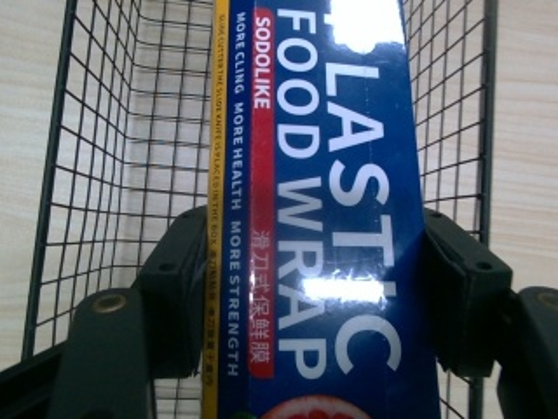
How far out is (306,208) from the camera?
0.086m

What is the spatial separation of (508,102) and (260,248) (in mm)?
207

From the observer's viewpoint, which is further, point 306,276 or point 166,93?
point 166,93

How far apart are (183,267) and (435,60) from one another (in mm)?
199

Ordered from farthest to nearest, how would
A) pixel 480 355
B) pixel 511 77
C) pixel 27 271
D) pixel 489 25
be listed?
pixel 511 77 > pixel 27 271 > pixel 489 25 > pixel 480 355

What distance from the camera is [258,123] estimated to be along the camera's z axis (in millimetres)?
89

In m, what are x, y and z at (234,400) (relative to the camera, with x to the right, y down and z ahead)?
(-0.009, 0.038, 0.075)

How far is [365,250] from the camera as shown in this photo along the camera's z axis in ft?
0.280

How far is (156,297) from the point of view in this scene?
71 mm

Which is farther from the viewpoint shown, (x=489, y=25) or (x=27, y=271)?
(x=27, y=271)

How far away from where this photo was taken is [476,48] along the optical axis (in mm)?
220

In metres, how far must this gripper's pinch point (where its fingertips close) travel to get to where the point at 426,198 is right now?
0.125

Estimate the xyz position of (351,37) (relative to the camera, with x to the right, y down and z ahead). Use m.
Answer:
(0.018, -0.043, 0.095)

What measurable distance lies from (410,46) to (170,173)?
6.02 inches

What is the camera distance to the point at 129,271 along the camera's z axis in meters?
0.193

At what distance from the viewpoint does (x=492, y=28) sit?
0.448ft

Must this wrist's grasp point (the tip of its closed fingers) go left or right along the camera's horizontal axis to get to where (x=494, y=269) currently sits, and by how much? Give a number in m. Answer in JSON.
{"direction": "right", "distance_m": 0.033}

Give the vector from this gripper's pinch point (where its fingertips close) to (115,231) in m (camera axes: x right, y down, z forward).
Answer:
(-0.090, 0.004, 0.077)

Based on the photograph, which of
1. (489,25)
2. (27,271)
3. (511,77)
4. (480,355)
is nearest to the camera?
(480,355)

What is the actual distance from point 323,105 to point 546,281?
0.203 metres

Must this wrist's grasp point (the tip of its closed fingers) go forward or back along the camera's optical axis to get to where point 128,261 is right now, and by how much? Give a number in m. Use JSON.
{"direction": "forward", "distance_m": 0.079}

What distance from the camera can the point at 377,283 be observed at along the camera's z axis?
0.274 feet

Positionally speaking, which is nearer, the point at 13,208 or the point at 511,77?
the point at 13,208

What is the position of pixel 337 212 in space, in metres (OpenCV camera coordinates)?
(0.013, 0.001, 0.087)

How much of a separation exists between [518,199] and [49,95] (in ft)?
0.864

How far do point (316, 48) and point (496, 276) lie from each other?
0.065m

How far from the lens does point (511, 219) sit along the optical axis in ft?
0.715
